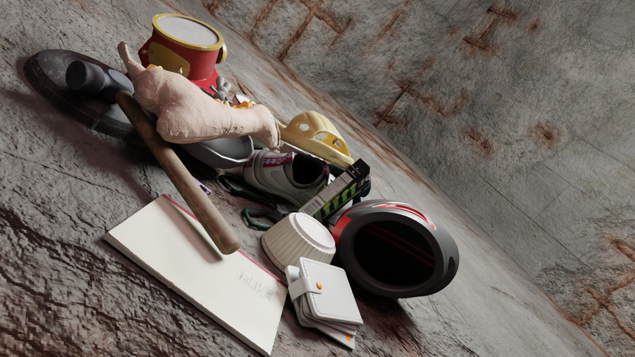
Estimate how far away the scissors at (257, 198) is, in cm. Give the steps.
Edge pixels: (218, 176), (289, 213)
Real size across the line of sight ≈ 14.1 cm
Apparent size = √((289 − 218)² + (213 − 176)²) = 80 px
Focal length ≈ 460 px
Distance = focal length × real size / apparent size = 460 × 14.1 / 80 = 81.1 cm
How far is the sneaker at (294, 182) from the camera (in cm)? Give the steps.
Edge pixels: (252, 151), (327, 185)
Real size across the line of sight ≈ 15.5 cm
Apparent size = √((327 − 252)² + (185 − 151)²) = 82 px
Distance = focal length × real size / apparent size = 460 × 15.5 / 82 = 87.0 cm
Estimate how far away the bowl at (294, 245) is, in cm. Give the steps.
Edge pixels: (260, 241), (334, 241)
Real size across the line of sight ≈ 11.3 cm
Apparent size = 334 − 260 = 74 px
Distance = focal length × real size / apparent size = 460 × 11.3 / 74 = 70.2 cm
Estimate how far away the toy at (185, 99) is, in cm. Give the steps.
Edge pixels: (125, 66), (278, 136)
Real size across the line of sight ≈ 25.8 cm
Apparent size = √((278 − 125)² + (136 − 66)²) = 168 px
Distance = focal length × real size / apparent size = 460 × 25.8 / 168 = 70.6 cm
